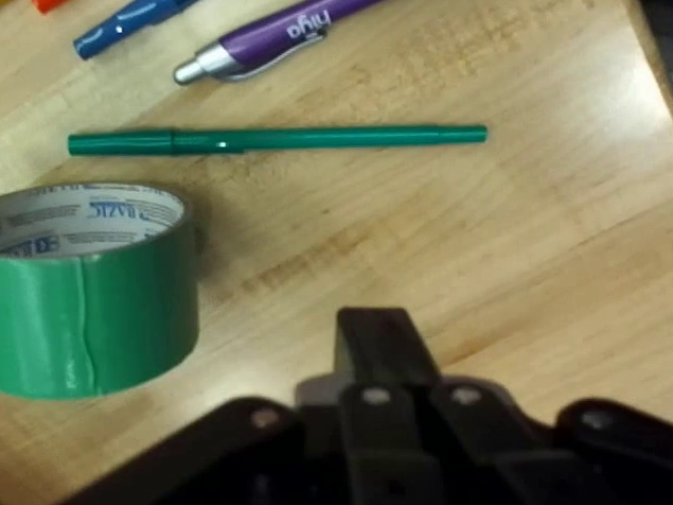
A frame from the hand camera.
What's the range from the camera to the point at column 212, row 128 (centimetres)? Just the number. 29.2
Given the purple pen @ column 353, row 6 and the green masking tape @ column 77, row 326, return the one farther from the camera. purple pen
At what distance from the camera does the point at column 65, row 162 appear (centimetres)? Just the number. 29.2
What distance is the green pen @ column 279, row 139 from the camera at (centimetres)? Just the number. 29.0
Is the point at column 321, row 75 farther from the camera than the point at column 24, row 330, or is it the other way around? point at column 321, row 75
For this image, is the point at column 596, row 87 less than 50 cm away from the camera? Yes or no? yes
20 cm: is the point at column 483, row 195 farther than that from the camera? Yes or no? yes
